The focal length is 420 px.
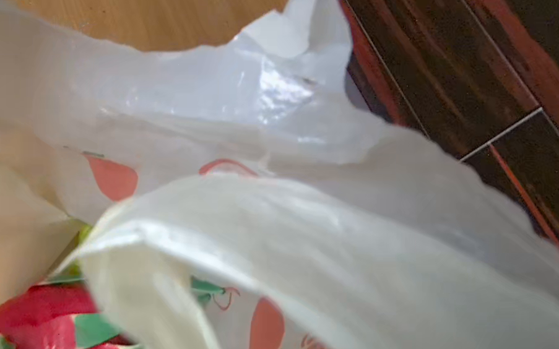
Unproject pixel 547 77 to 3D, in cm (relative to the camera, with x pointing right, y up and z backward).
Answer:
(21.8, 7.6, -43.5)

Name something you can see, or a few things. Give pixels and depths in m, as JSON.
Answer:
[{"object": "pink dragon fruit", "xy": [54, 345], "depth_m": 0.246}]

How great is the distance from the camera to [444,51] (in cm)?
50.8

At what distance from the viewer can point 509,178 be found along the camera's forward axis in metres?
0.482

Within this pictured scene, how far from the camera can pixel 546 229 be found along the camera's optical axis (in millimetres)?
465

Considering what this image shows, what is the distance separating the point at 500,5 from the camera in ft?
1.486

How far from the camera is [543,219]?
46.6 centimetres

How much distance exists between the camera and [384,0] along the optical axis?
21.84 inches

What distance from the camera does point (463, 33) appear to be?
0.486 metres

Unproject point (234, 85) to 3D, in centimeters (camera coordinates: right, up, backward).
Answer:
(-1.4, 2.5, -12.7)

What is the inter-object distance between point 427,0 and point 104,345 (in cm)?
45.9

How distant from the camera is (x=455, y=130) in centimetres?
51.8
